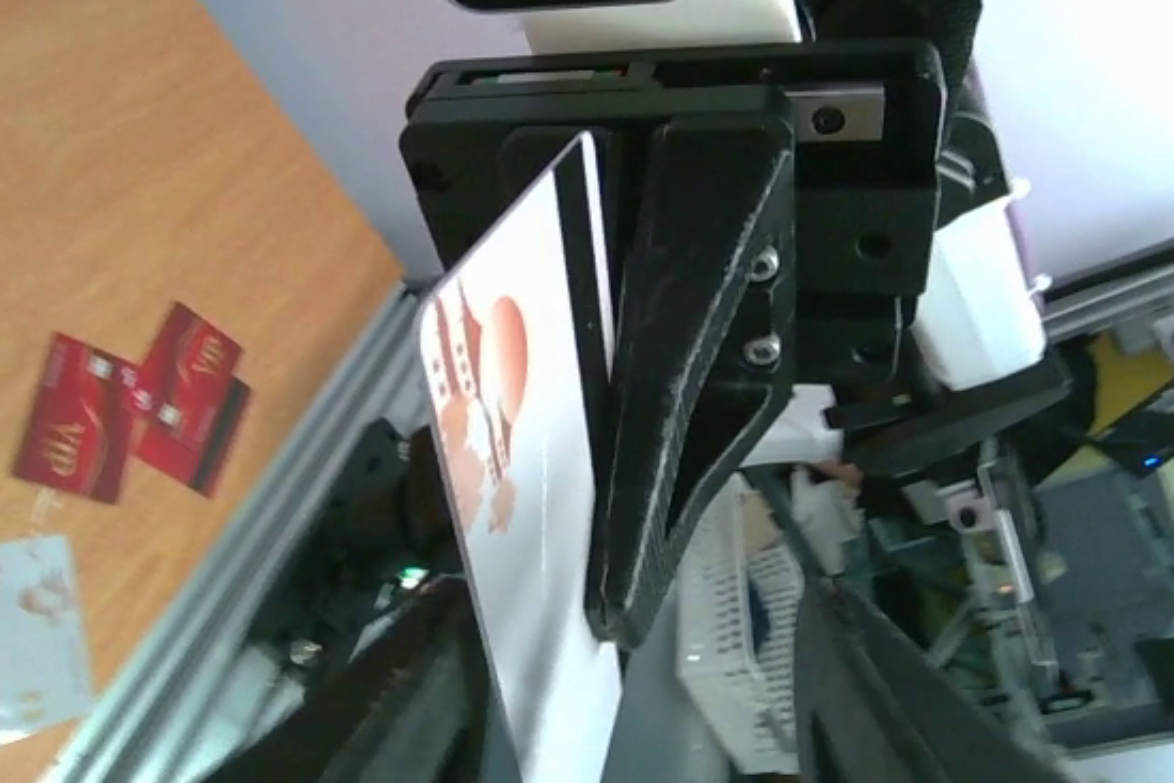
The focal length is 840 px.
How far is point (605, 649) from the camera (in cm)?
11.8
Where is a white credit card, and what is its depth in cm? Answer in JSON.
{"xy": [511, 329], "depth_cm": 8.1}
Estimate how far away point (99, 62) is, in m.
0.535
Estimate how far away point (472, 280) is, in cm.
7.2
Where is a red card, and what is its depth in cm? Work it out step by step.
Pixel: (188, 363)
Endpoints: (146, 356), (225, 395)
Span in the image = sqrt((225 - 146)**2 + (395 - 356)**2) = 88 px
Physical span ~ 5.1 cm
Depth = focal length * physical span / span in the image = 840 * 5.1 / 88 = 48.7 cm
